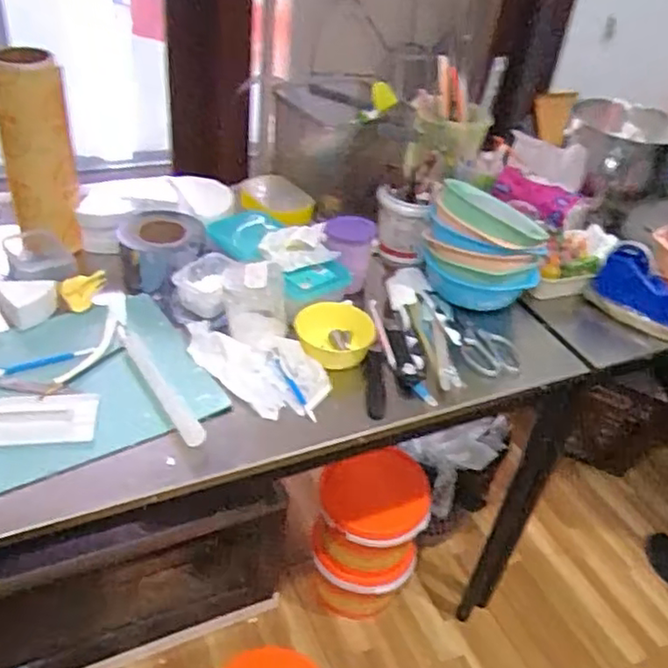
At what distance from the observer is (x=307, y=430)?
0.85 meters

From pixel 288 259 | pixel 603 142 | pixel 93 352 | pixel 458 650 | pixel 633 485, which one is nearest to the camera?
pixel 93 352

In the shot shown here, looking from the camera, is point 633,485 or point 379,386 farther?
point 633,485

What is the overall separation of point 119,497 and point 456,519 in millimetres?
942

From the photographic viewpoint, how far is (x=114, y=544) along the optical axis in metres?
1.10

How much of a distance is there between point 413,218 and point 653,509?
1053 mm

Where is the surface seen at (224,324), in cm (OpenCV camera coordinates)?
(-16.0, -1.4, 97.2)

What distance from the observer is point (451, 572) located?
1.54 m

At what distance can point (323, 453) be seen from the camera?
85.7 cm

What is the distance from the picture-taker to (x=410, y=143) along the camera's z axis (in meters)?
1.19

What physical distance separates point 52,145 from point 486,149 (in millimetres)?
732

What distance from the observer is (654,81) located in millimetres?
1673

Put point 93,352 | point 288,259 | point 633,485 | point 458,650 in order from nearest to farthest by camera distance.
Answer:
point 93,352
point 288,259
point 458,650
point 633,485

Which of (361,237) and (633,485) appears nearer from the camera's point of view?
(361,237)

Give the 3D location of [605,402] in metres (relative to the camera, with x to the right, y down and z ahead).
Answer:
(0.633, 0.160, 1.545)

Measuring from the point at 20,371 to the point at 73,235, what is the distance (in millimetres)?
290

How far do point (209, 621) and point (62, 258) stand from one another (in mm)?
787

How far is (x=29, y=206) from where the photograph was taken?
3.418 ft

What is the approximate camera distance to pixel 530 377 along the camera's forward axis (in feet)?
3.30

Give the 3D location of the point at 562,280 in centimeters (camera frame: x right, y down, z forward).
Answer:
(38.9, -9.0, 112.8)

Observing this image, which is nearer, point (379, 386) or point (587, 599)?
point (379, 386)

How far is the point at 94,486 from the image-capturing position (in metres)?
0.76

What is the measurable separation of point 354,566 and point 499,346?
544 mm
